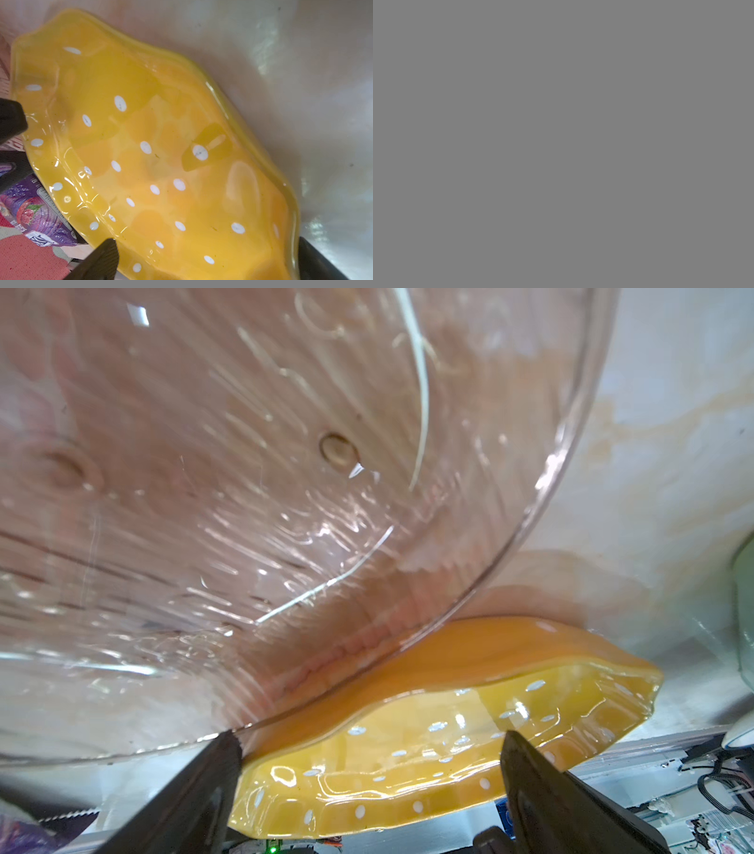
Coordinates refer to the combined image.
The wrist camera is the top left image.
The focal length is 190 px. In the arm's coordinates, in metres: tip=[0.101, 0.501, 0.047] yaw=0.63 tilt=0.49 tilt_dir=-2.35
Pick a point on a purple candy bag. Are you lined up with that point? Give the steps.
Purple candy bag: at (34, 215)
Spot straight below the gripper: (215, 219)
Error right in the picture ≈ -0.213 m
Error up in the picture ≈ -0.093 m (as if seen from straight overhead; perspective puts the point's pixel above the landing spot)
Picture right, in the arm's axes = (cos(yaw), sin(yaw)) = (cos(0.63), sin(0.63)) = (0.808, 0.589)
Picture up, in the arm's axes = (-sin(yaw), cos(yaw)) = (-0.589, 0.808)
Move = error right × picture right + error up × picture up = -0.213 × (0.808, 0.589) + (-0.093) × (-0.589, 0.808) = (-0.117, -0.201) m
Target = tip + move = (0.101, 0.501) + (-0.117, -0.201) = (-0.016, 0.300) m
Length of the move = √((-0.117)² + (-0.201)²) = 0.233 m
Lined up (within 0.02 m)? 0.233 ≥ 0.02, so no
